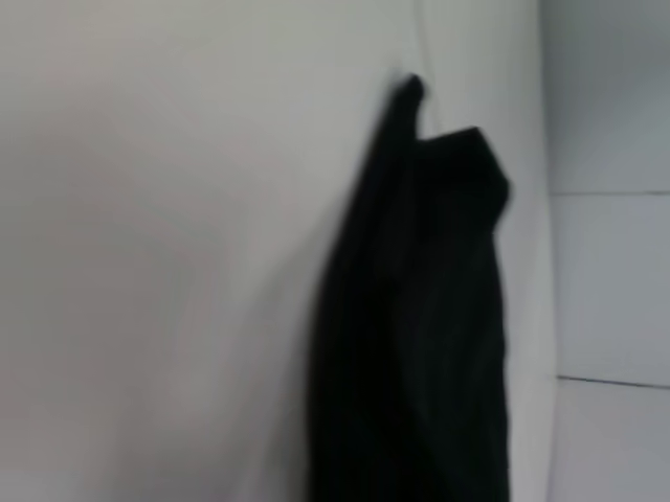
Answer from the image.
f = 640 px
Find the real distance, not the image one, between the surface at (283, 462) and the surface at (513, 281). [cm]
~51.0cm
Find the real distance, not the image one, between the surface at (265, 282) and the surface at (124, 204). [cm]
~6.3cm
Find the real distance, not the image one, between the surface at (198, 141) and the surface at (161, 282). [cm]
~3.6cm
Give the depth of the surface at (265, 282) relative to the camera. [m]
~0.184m
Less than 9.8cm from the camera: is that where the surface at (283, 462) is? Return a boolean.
False
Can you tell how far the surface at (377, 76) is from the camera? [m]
~0.275m
